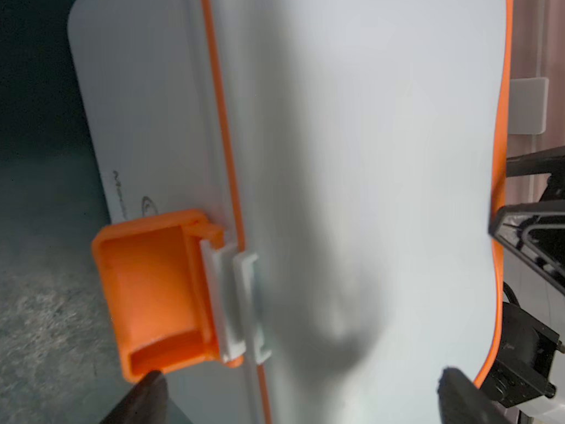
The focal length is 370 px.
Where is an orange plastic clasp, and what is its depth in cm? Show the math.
Pixel: (145, 251)
Edge pixels: (151, 217), (188, 365)
Apparent size = √((188 − 151)² + (365 − 217)²) = 153 px
True size ≈ 4.3 cm
Distance from the camera = focal length × true size ÷ apparent size = 370 × 4.3 ÷ 153 = 10.4 cm
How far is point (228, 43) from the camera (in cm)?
8.4
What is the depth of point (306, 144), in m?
0.088
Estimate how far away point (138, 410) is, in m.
0.080
